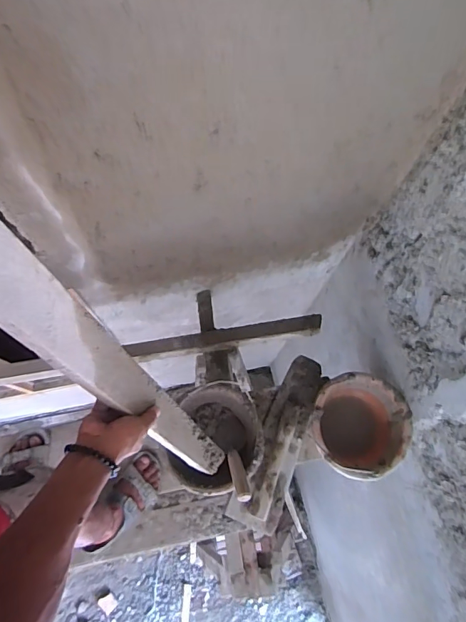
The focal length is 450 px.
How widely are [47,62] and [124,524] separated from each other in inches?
41.95

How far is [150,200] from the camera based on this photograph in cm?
88.6

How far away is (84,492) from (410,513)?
1.18 metres

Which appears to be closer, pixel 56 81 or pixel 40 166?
pixel 56 81

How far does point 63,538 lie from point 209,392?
71.4 centimetres

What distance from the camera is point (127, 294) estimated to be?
4.409ft

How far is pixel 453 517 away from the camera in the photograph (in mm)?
1116

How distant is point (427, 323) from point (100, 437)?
0.81 metres

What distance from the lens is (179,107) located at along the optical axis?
66.1 centimetres

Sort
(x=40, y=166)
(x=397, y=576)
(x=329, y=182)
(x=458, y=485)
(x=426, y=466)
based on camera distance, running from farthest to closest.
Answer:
(x=397, y=576) → (x=426, y=466) → (x=458, y=485) → (x=329, y=182) → (x=40, y=166)

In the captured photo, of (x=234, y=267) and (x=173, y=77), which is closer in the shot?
(x=173, y=77)

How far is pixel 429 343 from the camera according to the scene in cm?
106.1

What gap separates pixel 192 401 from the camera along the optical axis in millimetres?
1158

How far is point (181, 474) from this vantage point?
1099mm

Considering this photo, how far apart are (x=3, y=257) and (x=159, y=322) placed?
4.309 ft

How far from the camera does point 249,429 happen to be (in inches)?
45.88

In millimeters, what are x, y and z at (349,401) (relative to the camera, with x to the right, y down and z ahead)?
(358, 277, 1371)

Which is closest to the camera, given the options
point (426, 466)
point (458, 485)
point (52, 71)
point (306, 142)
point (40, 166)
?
point (52, 71)

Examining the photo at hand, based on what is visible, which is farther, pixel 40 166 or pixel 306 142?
pixel 306 142

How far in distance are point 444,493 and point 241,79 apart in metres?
1.08

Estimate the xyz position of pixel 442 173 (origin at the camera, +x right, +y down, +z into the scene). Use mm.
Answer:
(411, -270, 876)

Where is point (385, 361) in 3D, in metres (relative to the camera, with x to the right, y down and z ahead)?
(0.447, 0.147, 1.303)

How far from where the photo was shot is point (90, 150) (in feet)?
2.32
